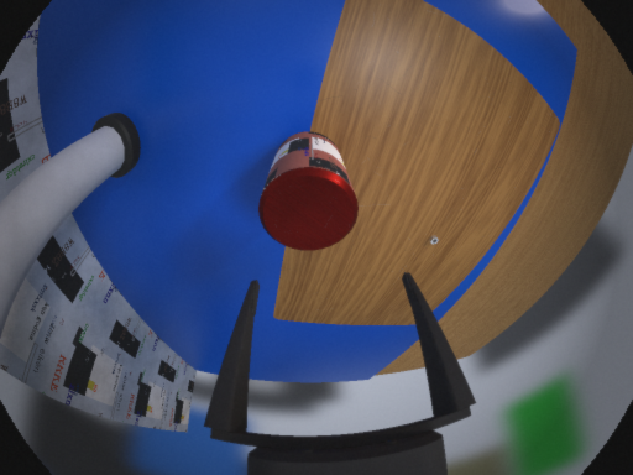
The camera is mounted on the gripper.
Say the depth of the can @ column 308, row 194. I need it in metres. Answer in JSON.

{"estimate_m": 0.146}

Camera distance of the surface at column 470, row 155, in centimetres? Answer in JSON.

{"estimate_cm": 23.1}

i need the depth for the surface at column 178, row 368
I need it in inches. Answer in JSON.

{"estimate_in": 27.8}

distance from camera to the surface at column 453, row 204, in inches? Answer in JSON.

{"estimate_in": 11.2}

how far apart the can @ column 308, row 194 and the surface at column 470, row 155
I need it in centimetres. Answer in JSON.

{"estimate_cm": 24.2}

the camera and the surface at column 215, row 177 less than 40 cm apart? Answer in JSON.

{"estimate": true}

